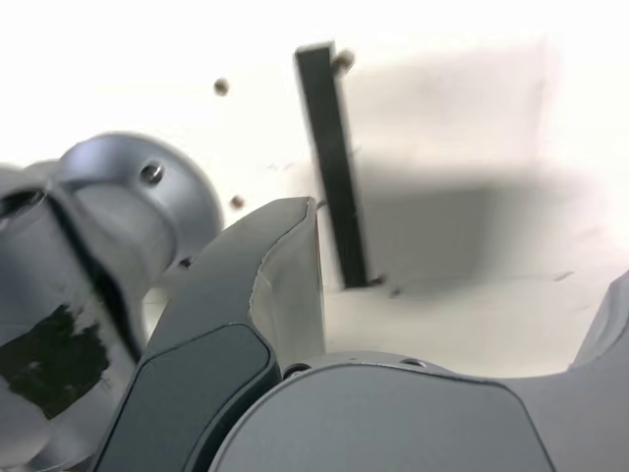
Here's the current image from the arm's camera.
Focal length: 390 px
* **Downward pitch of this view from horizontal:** 57°
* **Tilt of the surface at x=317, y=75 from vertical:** 90°
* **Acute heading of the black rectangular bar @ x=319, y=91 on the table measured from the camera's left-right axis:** 78°
